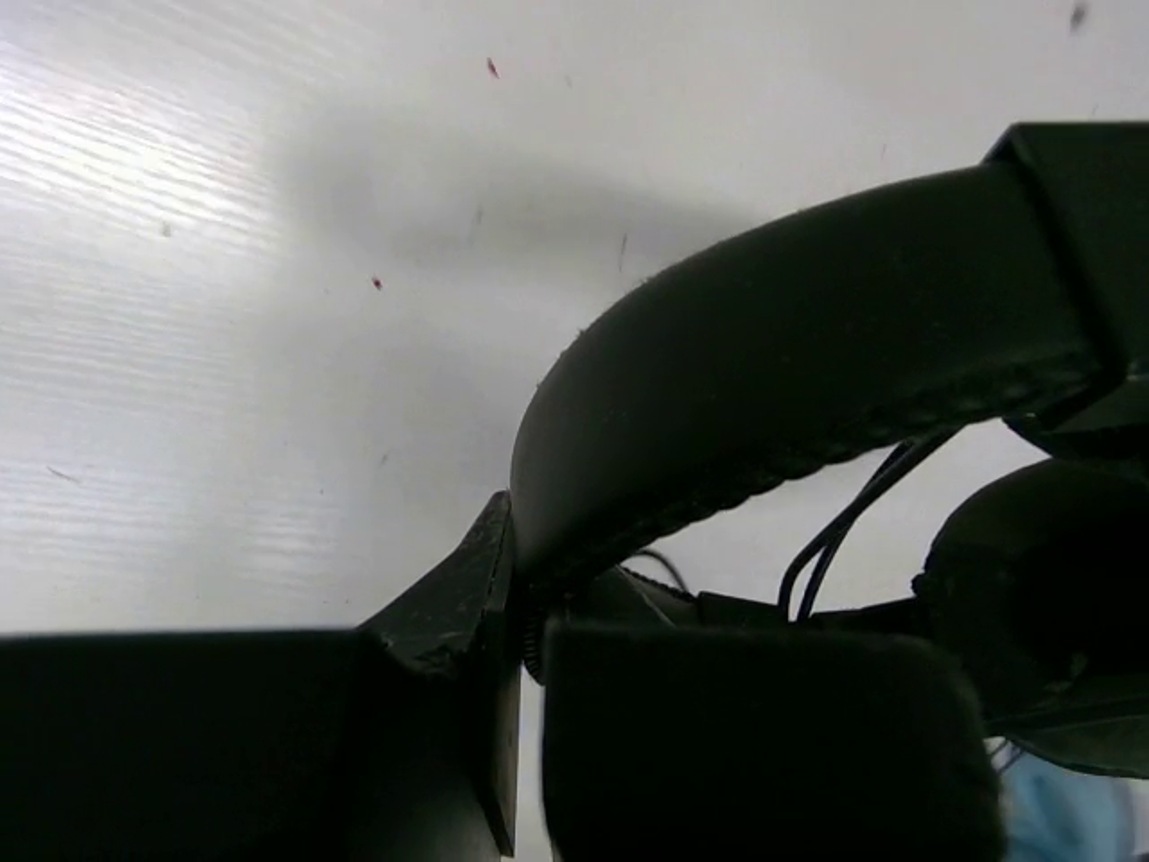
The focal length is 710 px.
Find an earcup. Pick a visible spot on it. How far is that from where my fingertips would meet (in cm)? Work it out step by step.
Where the fingertips would meet: pixel (545, 516), depth ≈ 14.9 cm
Earcup: pixel (1031, 588), depth ≈ 16.2 cm
Ahead = object depth - fingertip depth = 16.2 - 14.9 = 1.3 cm
Right of the fingertips ≈ 11.2 cm
Down from the fingertips ≈ 1.8 cm
Straight-line distance = sqrt(ahead^2 + right^2 + down^2) = sqrt(1.3^2 + 11.2^2 + 1.8^2) = 11.4 cm
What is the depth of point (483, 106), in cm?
26.7
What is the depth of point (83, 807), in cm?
3.0
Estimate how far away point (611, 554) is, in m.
0.082
